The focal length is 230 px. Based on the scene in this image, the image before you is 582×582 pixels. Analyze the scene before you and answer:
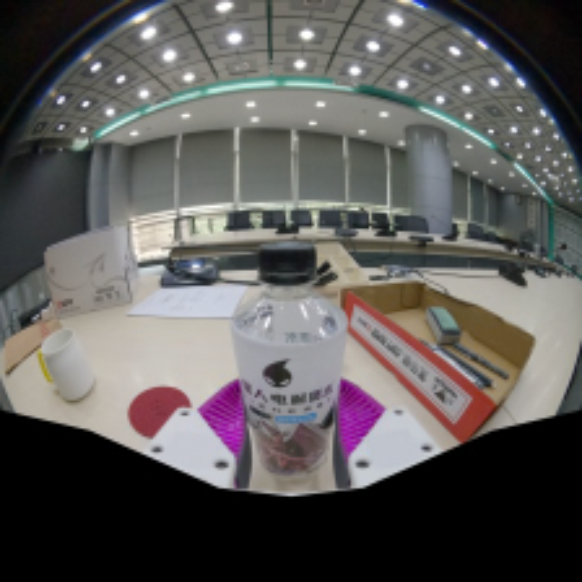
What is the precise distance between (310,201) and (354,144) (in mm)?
2071

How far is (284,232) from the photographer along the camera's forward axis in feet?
6.510

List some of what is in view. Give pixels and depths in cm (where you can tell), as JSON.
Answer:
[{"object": "water bottle", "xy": [289, 365]}, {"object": "dark red round coaster", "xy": [159, 409], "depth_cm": 20.9}, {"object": "open cardboard box", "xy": [437, 333], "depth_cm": 33.4}, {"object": "small white cup", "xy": [68, 370]}]

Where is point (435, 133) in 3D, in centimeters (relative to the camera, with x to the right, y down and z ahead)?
(285.7, -312.0, 295.8)

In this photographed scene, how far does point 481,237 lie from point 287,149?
15.060ft

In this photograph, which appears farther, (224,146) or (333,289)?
(224,146)

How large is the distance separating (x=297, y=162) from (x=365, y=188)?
1910 millimetres

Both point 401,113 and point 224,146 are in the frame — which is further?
point 224,146

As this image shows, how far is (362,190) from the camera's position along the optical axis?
211.08 inches

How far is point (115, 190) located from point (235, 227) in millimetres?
2910

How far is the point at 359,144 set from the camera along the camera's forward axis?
4.893 meters

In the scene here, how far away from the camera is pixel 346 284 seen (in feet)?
1.575

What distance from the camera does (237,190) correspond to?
468.2 centimetres

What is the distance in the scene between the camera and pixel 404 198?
18.569 feet

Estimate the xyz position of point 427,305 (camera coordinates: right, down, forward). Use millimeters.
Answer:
(308, 35, 452)

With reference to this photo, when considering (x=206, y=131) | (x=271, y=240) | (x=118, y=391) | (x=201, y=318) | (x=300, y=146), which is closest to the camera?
(x=118, y=391)

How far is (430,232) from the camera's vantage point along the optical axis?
3.720m

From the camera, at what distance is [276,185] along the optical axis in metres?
4.868
